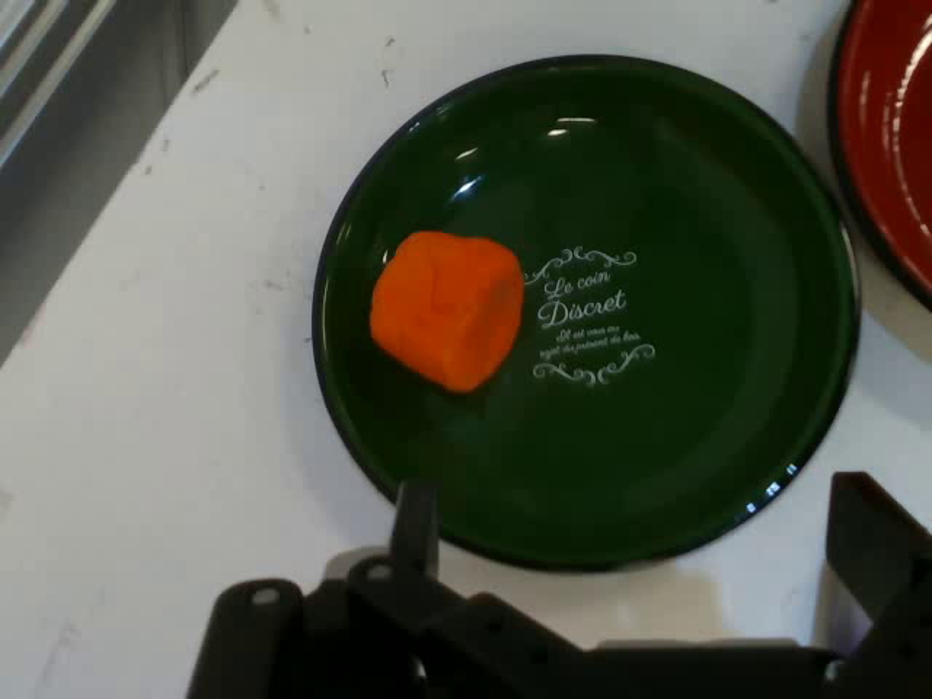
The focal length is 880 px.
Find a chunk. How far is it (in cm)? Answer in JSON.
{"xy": [447, 309], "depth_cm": 34.3}
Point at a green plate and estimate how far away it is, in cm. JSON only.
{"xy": [685, 439], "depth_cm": 36.2}
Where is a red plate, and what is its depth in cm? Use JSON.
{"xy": [889, 146], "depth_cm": 36.9}
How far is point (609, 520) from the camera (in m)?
0.35
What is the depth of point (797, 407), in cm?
34.6
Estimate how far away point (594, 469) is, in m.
0.36
